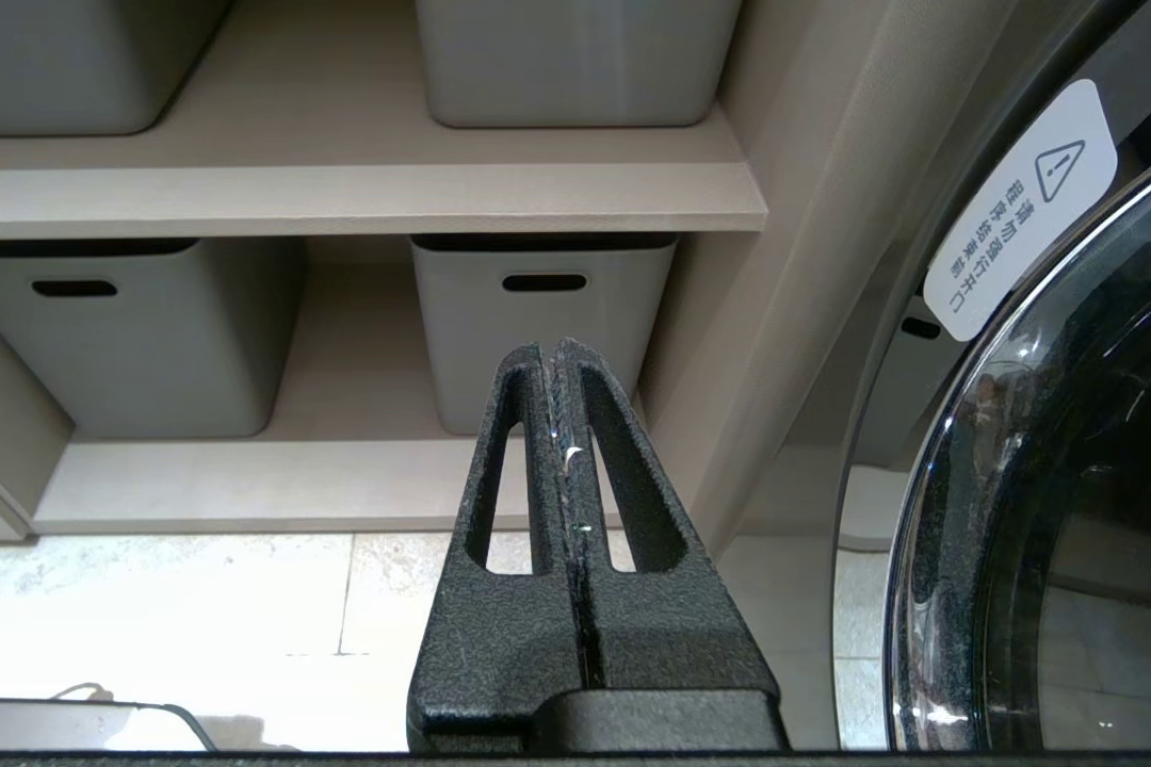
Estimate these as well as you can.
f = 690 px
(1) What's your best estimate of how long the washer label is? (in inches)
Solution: 3.6 inches
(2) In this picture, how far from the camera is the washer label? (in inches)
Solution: 9.3 inches
